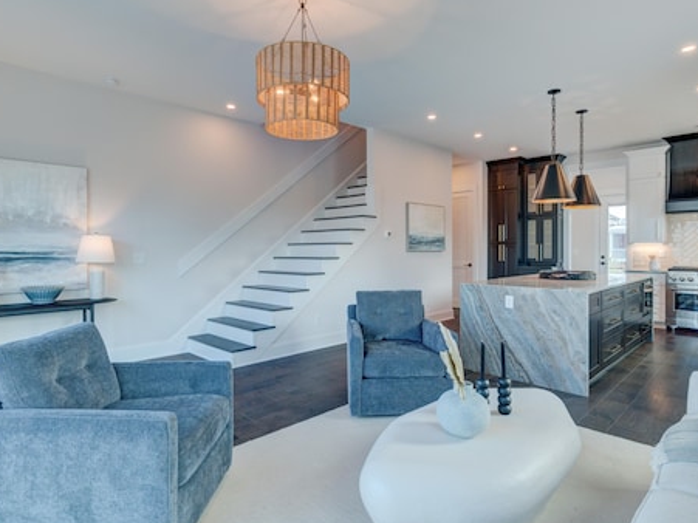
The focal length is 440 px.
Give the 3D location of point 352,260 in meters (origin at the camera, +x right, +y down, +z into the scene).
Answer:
(0.04, -0.02, 5.89)

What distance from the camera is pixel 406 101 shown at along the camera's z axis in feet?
16.1

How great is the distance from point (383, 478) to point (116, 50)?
3.85 meters

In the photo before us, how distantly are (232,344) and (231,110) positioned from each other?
2765 mm

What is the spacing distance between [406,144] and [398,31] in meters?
3.35

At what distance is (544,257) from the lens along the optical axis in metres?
7.96

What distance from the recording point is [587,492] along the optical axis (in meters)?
2.21

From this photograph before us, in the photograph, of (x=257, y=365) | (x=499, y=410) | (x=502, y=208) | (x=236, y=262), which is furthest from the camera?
(x=502, y=208)

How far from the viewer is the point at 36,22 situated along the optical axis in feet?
10.4

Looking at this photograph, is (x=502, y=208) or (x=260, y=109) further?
(x=502, y=208)

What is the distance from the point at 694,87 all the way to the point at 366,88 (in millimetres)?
3368

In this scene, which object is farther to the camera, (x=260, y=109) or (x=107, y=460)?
(x=260, y=109)

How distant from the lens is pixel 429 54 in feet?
12.1

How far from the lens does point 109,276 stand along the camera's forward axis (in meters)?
4.64

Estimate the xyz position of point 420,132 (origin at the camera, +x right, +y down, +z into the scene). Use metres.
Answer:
(1.03, -1.87, 6.26)

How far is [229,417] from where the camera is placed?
7.86 ft

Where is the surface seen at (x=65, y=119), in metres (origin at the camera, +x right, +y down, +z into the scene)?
(-2.81, -1.41, 4.31)

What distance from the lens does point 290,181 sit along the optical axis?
20.9 feet

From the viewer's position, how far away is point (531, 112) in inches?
209

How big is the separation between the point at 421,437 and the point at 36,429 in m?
1.51

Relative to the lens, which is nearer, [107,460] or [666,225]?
[107,460]

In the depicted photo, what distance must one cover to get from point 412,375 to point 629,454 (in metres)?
1.36

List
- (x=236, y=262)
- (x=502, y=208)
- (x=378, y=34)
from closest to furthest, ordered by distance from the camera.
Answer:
(x=378, y=34) → (x=236, y=262) → (x=502, y=208)
